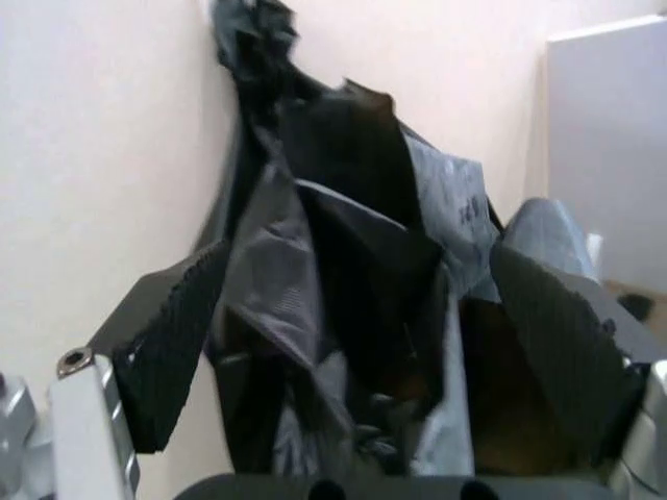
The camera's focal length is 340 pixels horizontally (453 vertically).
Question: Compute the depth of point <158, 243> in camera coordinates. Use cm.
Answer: 29.2 cm

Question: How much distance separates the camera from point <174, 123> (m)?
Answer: 0.285 m

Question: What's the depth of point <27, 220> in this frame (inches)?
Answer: 9.3 in

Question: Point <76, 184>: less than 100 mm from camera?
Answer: no

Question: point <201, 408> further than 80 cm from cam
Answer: no

